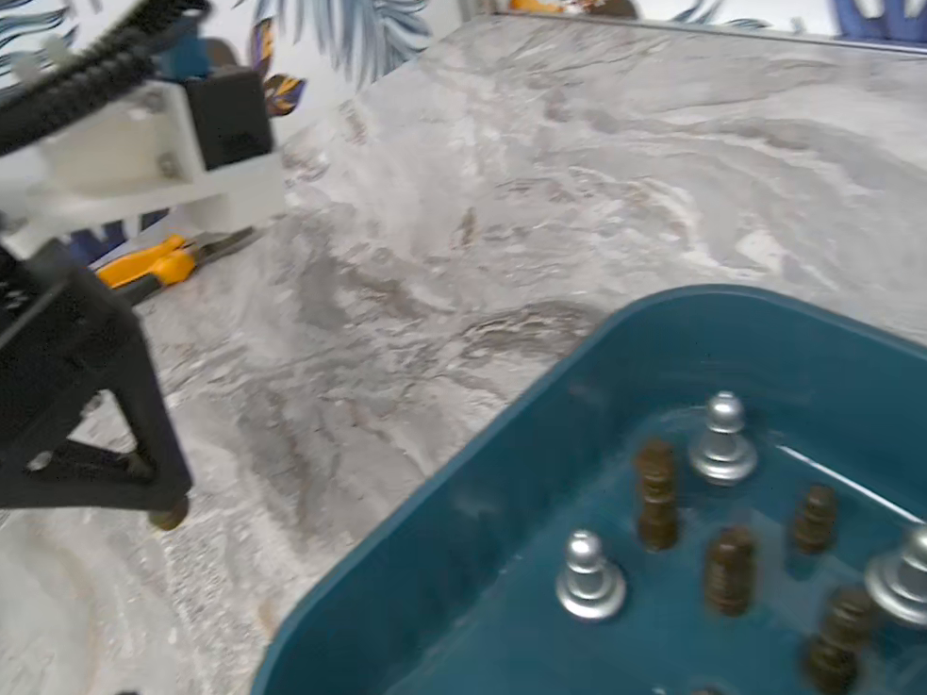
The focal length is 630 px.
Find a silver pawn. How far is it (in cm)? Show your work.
Location: (721, 453)
Edge pixels: (707, 402), (731, 484)
Size in the image = sqrt((731 - 707)**2 + (484 - 402)**2) = 85 px
Physical size ~ 3.5 cm
Distance from the camera = focal length * physical size / size in the image = 630 * 3.5 / 85 = 25.9 cm
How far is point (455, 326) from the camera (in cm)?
38.3
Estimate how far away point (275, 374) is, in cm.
39.5
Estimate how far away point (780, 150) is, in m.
0.416
